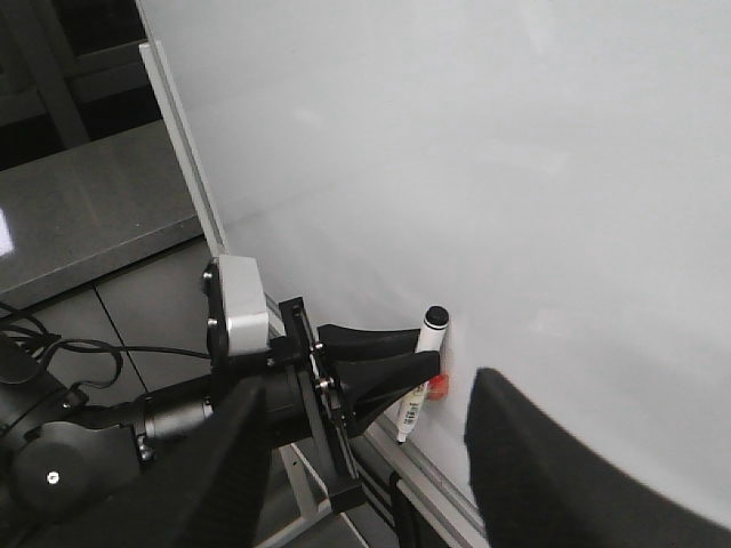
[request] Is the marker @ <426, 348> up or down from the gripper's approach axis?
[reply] down
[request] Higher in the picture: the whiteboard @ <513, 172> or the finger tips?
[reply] the whiteboard @ <513, 172>
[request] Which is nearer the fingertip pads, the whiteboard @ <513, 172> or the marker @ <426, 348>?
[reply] the whiteboard
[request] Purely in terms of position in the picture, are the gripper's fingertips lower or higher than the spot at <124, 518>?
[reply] higher
